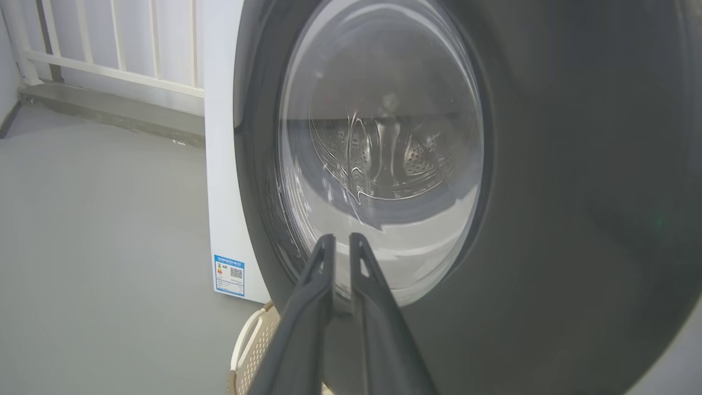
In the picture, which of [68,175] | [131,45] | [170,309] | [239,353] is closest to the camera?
[239,353]

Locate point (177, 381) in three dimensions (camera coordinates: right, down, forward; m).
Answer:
(-0.286, 0.303, 0.448)

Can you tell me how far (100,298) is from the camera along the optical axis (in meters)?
0.533

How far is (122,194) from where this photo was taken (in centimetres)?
81.9

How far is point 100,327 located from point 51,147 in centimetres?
86.8

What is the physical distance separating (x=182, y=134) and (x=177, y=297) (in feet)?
2.760

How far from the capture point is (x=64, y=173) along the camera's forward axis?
0.837 meters

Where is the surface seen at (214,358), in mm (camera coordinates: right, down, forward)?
(-246, 290, 494)

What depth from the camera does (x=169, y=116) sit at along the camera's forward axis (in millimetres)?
1220

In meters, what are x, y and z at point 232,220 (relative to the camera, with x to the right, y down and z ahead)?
(-0.212, 0.043, 0.497)

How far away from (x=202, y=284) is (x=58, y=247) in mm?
348

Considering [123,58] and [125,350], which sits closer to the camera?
[125,350]

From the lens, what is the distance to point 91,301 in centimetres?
52.3

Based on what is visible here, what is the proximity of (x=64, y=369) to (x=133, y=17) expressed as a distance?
3.886ft

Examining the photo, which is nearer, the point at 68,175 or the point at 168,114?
the point at 68,175

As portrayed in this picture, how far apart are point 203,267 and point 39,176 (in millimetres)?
659

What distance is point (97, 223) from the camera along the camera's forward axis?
700mm

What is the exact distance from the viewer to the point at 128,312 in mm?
524

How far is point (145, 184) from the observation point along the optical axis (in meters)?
0.884

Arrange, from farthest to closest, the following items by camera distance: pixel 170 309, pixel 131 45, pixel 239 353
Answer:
1. pixel 131 45
2. pixel 170 309
3. pixel 239 353

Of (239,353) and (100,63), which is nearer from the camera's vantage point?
(239,353)

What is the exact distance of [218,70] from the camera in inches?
15.00

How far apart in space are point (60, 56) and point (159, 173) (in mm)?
756
